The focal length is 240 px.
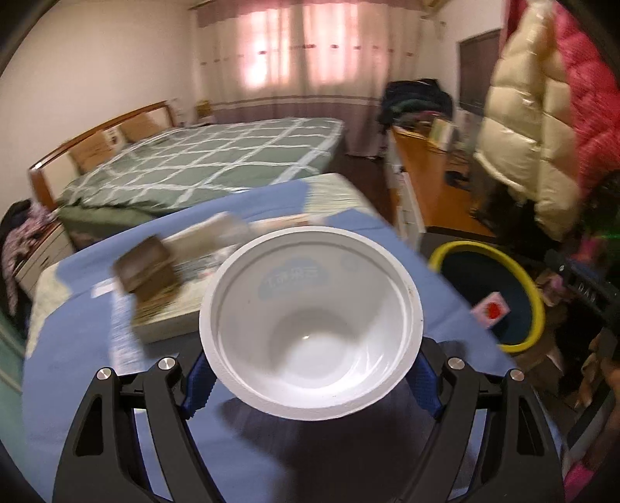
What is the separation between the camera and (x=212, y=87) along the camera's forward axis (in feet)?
8.236

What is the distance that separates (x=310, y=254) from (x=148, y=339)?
0.647 feet

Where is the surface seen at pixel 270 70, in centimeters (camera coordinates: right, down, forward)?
(-46.8, -231.7, 229.4)

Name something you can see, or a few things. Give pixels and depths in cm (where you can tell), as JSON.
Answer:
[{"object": "blue table", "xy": [78, 368]}, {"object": "brown box", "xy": [145, 269], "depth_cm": 20.1}, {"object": "yellow-rimmed trash bin", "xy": [481, 274], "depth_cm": 38.3}, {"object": "white plastic bowl", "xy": [310, 329], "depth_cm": 11.4}, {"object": "flat book", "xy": [182, 310], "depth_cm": 19.2}]

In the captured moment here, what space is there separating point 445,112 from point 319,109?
59.03 inches

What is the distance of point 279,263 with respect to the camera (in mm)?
105

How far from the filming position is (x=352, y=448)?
13.0 centimetres

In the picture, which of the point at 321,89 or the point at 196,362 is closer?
the point at 196,362

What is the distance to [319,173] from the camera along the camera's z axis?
1.003m

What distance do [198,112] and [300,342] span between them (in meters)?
3.732

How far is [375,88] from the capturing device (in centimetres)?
218.8

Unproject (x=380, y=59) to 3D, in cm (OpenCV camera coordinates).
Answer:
(83.5, -224.1, 193.9)

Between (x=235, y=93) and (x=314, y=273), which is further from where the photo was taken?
(x=235, y=93)

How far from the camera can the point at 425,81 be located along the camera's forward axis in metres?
1.901

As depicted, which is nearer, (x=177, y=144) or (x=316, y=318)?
(x=316, y=318)

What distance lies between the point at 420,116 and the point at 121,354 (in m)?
2.249

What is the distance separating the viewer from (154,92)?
190.6 centimetres

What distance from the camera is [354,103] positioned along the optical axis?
7.751ft
